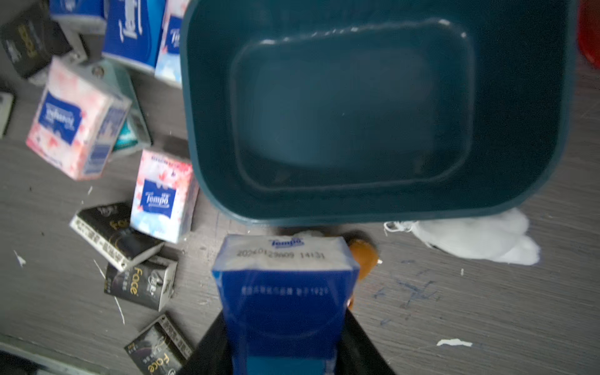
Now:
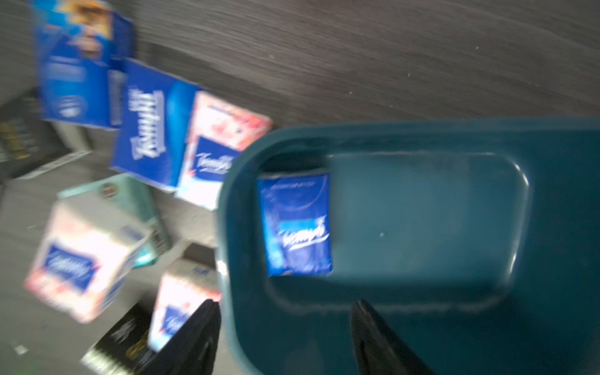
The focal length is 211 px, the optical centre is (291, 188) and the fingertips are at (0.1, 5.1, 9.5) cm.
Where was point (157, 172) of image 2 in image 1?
[139, 52]
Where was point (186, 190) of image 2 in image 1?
[162, 67]
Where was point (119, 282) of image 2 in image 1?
[103, 148]
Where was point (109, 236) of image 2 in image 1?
[92, 87]
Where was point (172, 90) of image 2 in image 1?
out of view
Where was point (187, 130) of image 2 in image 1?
[163, 15]
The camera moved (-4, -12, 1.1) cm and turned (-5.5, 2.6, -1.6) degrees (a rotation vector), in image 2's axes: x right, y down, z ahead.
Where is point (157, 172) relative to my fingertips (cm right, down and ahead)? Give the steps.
Match in image 1: (139, 52)
Lens distortion: small
Corrected for the turn = (139, 52) rotated by (5.5, -2.6, 1.6) degrees = (116, 11)
Parallax in y = 11 - 172 = -161 px
Pixels from centre = 11 - 188 = -177 px
Depth = (focal length * move down - pixels from centre * move ahead) / parallax = (211 * (-12) - (-177) * 1.1) / (-161) = (-2532 - (-194.7)) / (-161) = -2337.3 / (-161) = 14.5 cm
Right of the camera = (x - centre x) * depth / focal length = (157 - 291) * 14.5 / 211 = -9.2 cm
Down from the camera = (y - centre y) * depth / focal length = (172 - 188) * 14.5 / 211 = -1.1 cm
Offset = (right, down, depth) - fingertips = (-9.2, -1.1, 14.5) - (0.1, 5.1, 9.5) = (-9.3, -6.2, 5.0) cm
If I closed now, would that point be between the fingertips? no
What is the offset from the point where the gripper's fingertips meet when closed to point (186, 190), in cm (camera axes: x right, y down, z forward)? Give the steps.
Match in image 1: (162, 67)
Lens distortion: small
Corrected for the turn = (162, 67) rotated by (5.5, -2.6, 1.6) degrees = (143, 30)
Parallax in y = 30 - 190 = -160 px
Pixels from centre = 30 - 188 = -158 px
Depth = (focal length * move down - pixels from centre * move ahead) / parallax = (211 * (-12) - (-158) * 1.1) / (-160) = (-2532 - (-173.8)) / (-160) = -2358.2 / (-160) = 14.7 cm
Right of the camera = (x - centre x) * depth / focal length = (186 - 291) * 14.7 / 211 = -7.3 cm
Down from the camera = (y - centre y) * depth / focal length = (190 - 188) * 14.7 / 211 = 0.1 cm
Offset = (right, down, depth) - fingertips = (-7.3, 0.1, 14.7) - (0.1, 5.1, 9.5) = (-7.4, -5.0, 5.2) cm
If I closed now, would that point be between the fingertips? no
